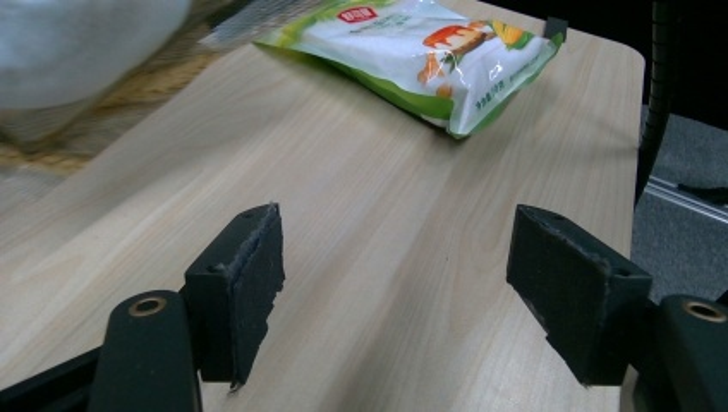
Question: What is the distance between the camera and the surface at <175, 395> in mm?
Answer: It's about 47 mm away.

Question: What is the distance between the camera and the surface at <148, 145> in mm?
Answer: It's about 222 mm away.

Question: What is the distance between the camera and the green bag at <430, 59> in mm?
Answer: It's about 233 mm away.

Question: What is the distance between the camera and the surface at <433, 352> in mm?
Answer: It's about 159 mm away.

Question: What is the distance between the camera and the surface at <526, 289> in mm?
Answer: It's about 96 mm away.

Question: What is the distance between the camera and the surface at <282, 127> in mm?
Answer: It's about 241 mm away.

